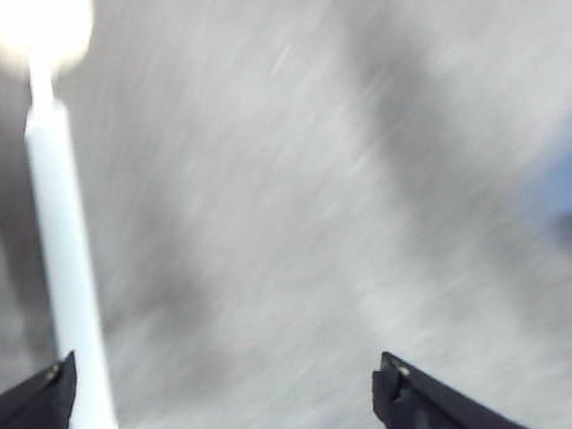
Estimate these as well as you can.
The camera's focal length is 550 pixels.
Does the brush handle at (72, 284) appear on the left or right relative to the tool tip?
Left.
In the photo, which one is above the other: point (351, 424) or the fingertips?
The fingertips.
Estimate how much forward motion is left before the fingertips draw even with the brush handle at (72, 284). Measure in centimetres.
11.8 cm.
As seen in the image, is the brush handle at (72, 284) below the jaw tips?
No.
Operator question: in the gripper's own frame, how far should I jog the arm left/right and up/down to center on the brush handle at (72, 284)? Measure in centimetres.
Left by 7.0 cm; down by 2.7 cm.
